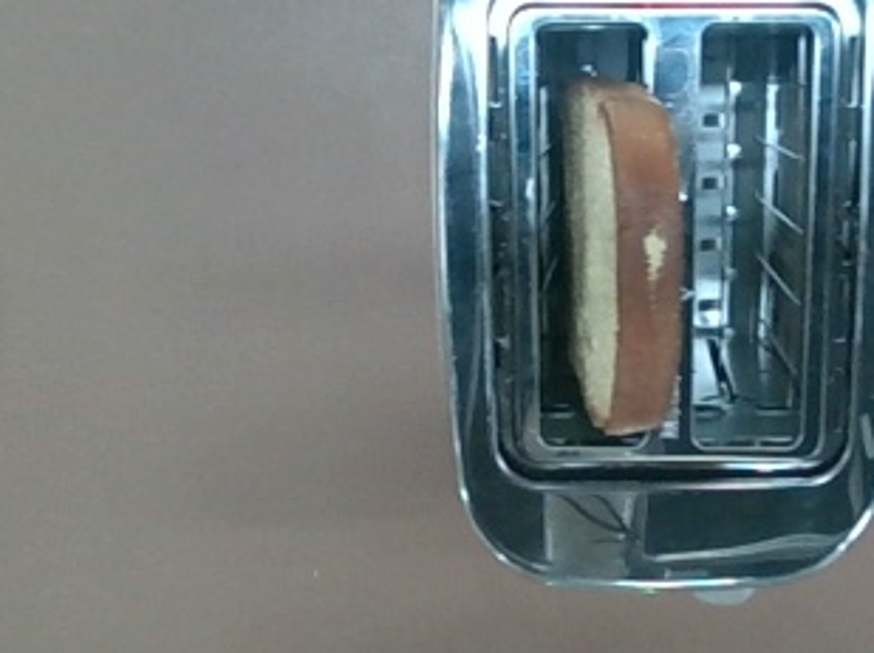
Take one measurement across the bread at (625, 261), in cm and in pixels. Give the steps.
Physical size ≈ 10.3 cm
Opposite edges: (620, 82), (631, 432)
Size in the image = √((631 - 620)² + (432 - 82)²) = 350 px
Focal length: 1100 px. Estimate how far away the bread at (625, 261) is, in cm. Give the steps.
Depth = focal length · physical size / size in the image = 1100 · 10.3 / 350 = 32.4 cm
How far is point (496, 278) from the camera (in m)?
0.358
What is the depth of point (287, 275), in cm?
54.3
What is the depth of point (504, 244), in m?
0.357
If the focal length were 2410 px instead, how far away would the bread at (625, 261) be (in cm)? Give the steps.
Depth = focal length · physical size / size in the image = 2410 · 10.3 / 350 = 70.9 cm
